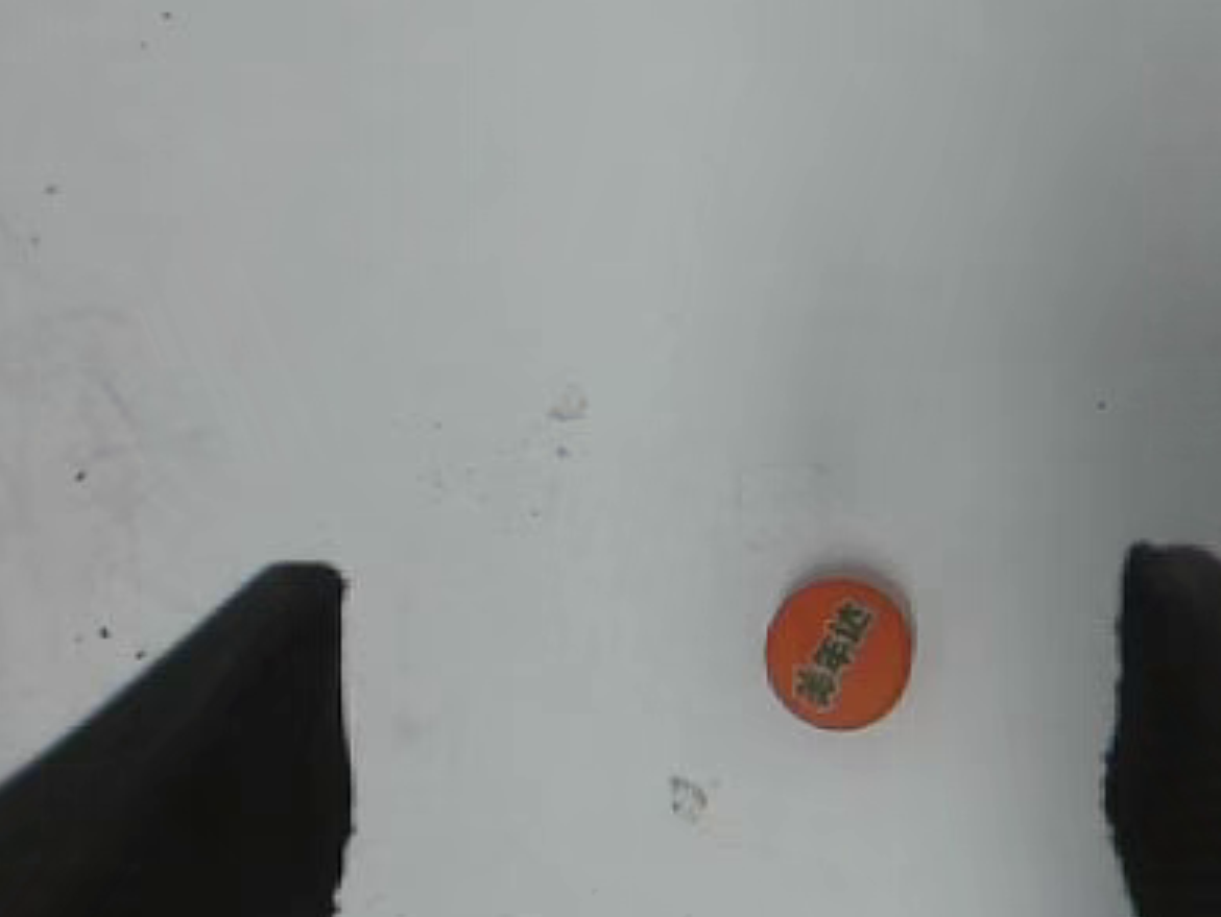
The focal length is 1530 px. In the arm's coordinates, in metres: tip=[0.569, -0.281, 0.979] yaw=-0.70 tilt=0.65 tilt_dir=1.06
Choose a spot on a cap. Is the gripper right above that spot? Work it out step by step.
Cap: at (834, 646)
Where the gripper would land: (852, 676)
Error right in the picture ≈ -0.004 m
Error up in the picture ≈ 0.006 m
Picture right, in the arm's axes = (cos(yaw), sin(yaw)) = (cos(-0.70), sin(-0.70)) = (0.765, -0.644)
Picture up, in the arm's axes = (-sin(yaw), cos(yaw)) = (0.644, 0.765)
Move = error right × picture right + error up × picture up = -0.004 × (0.765, -0.644) + 0.006 × (0.644, 0.765) = (0.001, 0.007) m
Target = tip + move = (0.569, -0.281) + (0.001, 0.007) = (0.570, -0.274) m
Length of the move = √(0.001² + 0.007²) = 0.007 m
Lined up (within 0.02 m)? 0.007 < 0.02, so yes
